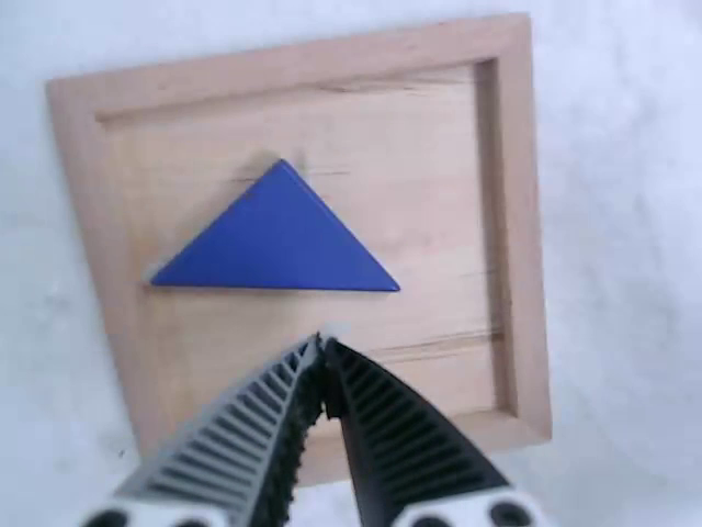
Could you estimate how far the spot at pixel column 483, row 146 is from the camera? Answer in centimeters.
14.5 centimeters
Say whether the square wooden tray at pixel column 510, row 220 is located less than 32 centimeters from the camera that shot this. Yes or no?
yes
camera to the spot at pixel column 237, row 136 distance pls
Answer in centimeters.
13.9 centimeters
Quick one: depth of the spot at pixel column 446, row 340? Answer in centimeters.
15.7 centimeters
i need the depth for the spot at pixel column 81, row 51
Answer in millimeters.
133 millimeters
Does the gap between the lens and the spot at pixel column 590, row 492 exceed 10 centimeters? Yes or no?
yes
